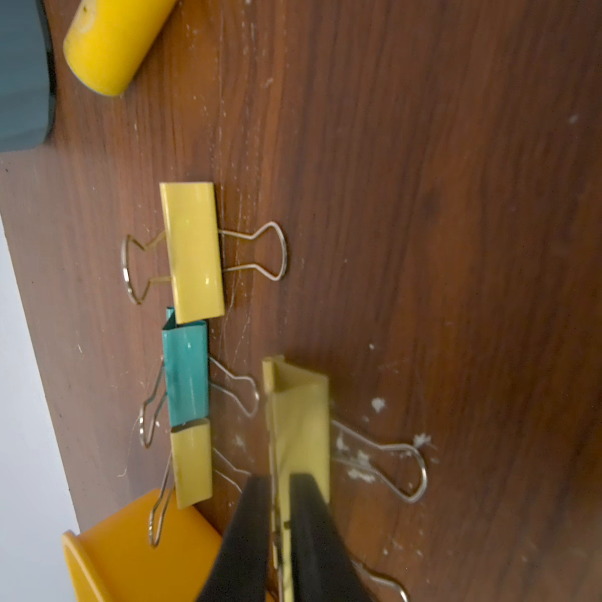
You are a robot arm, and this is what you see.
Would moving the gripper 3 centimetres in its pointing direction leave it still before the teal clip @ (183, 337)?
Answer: Yes.
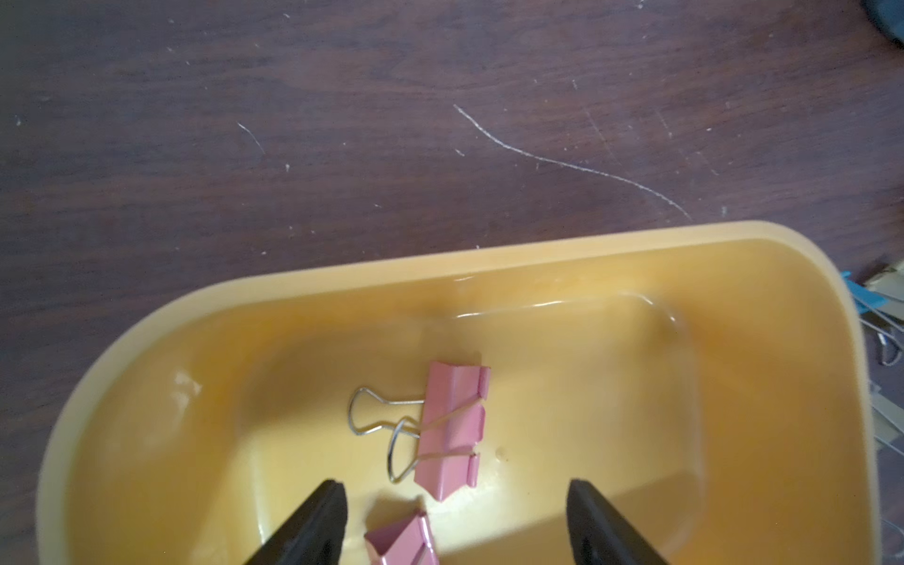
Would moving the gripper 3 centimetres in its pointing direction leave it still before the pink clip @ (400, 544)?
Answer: No.
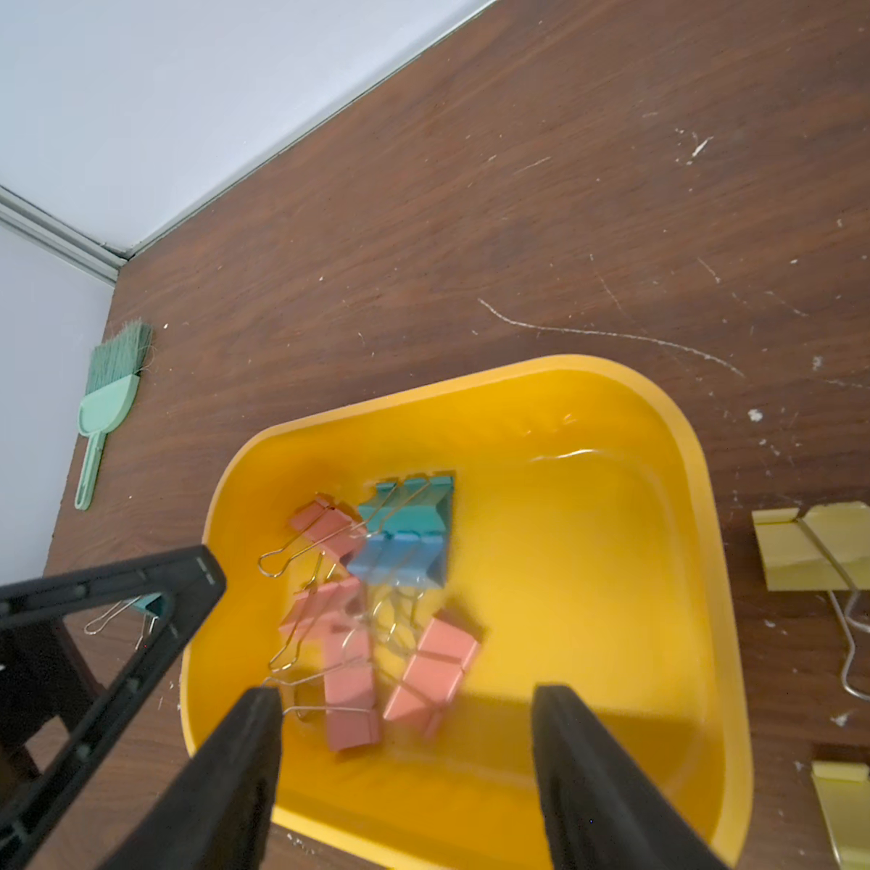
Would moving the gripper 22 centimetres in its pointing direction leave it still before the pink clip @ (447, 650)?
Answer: No.
